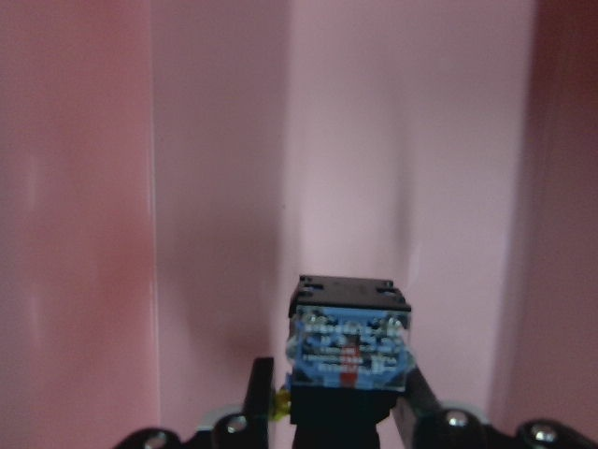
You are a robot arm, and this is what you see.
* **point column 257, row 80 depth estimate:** 20 centimeters
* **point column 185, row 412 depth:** 23 centimeters
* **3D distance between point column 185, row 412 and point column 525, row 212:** 20 centimeters
